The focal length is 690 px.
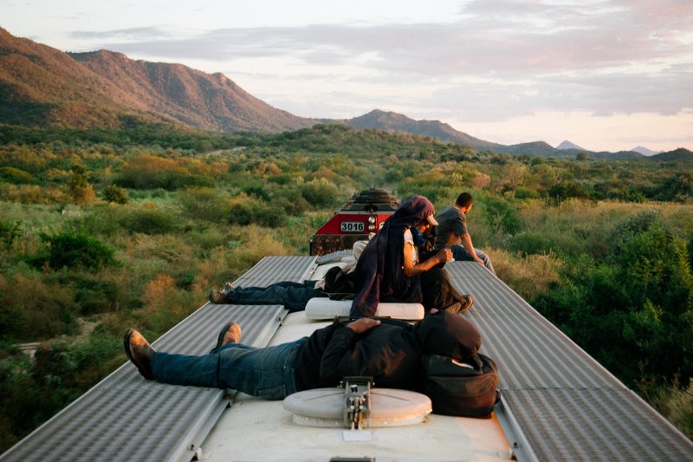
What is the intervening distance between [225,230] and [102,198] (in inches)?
280

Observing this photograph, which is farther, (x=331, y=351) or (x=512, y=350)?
(x=512, y=350)

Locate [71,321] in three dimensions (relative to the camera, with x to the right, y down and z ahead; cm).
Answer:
(-335, 110, 836)

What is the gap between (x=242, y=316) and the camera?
218 inches

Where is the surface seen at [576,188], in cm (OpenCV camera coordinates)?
(756, -140, 2256)

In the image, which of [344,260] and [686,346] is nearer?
[686,346]

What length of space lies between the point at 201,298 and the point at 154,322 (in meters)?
0.99

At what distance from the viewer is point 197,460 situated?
9.47 feet

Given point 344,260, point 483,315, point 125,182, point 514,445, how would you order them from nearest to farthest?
point 514,445
point 483,315
point 344,260
point 125,182

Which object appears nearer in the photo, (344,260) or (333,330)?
(333,330)

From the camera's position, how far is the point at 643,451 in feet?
9.45

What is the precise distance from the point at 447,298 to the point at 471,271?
2.21 metres

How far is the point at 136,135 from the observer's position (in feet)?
241

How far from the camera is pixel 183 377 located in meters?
3.95

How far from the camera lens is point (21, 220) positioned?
13719 mm

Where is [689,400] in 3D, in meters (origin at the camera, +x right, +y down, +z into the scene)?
(2.36, 1.17, 4.74)

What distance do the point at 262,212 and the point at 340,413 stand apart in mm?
15753

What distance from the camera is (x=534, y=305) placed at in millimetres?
8523

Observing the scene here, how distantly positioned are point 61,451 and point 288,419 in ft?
3.37

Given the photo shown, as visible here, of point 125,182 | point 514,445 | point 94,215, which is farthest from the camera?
point 125,182

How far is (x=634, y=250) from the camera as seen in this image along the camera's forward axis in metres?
7.93

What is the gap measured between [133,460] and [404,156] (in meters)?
70.5

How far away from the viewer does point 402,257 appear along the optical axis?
5156 mm
